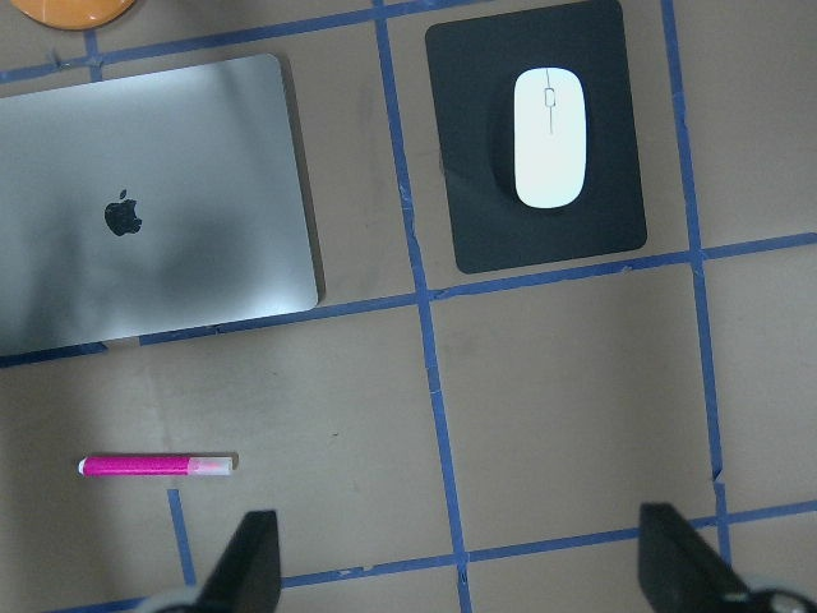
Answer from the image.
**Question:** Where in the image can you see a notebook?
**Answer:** (x=153, y=217)

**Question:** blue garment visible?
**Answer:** Nope

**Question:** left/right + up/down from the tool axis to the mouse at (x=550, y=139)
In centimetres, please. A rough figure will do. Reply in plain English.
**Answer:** Move 10 cm to the right and 16 cm up.

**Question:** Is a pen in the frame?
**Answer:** Yep

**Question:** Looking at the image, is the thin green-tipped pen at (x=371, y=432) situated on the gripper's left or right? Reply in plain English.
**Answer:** I don't see the thin green-tipped pen anywhere in the frame.

